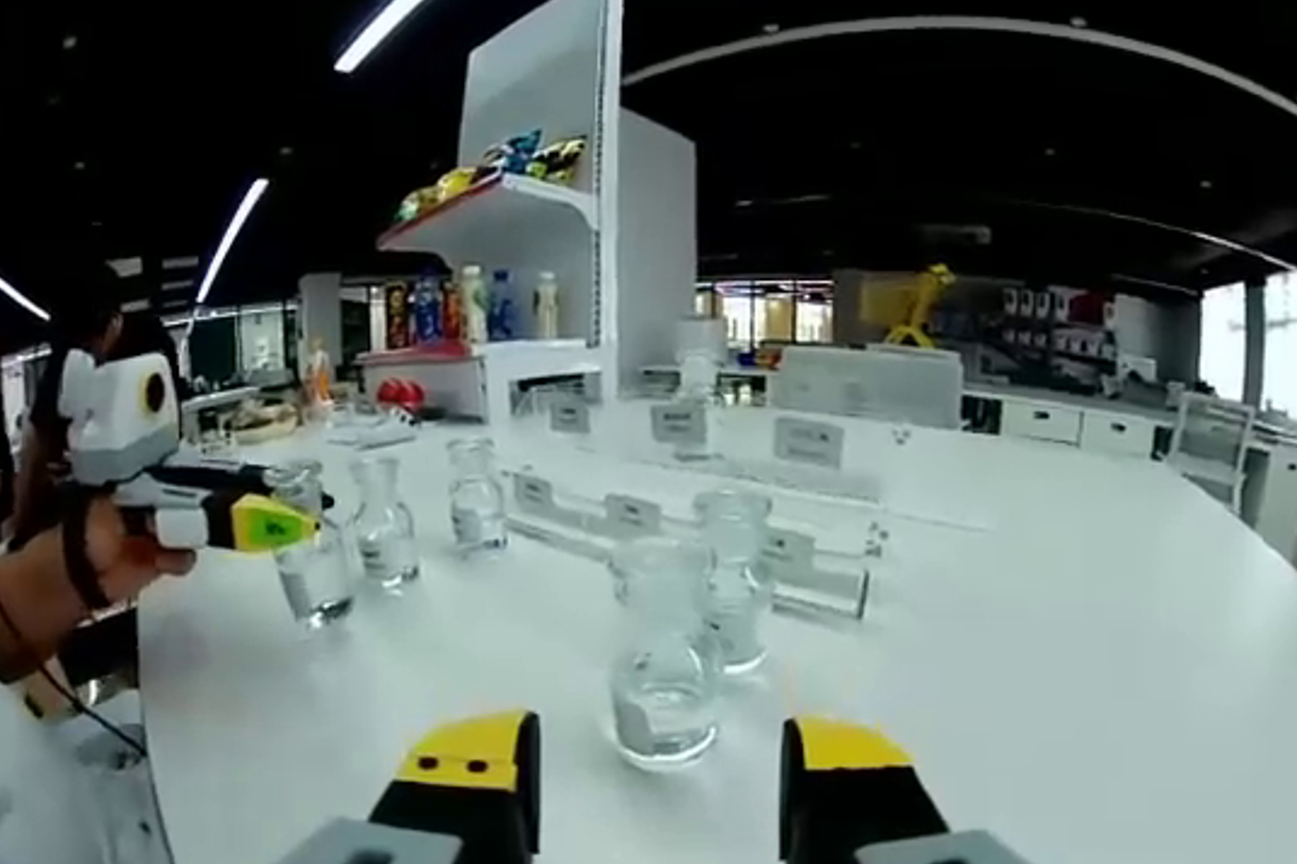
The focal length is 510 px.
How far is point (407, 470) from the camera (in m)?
0.652
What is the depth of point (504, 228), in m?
1.208
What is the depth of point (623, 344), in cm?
307.5
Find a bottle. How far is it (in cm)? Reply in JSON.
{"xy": [661, 671], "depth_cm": 17.4}
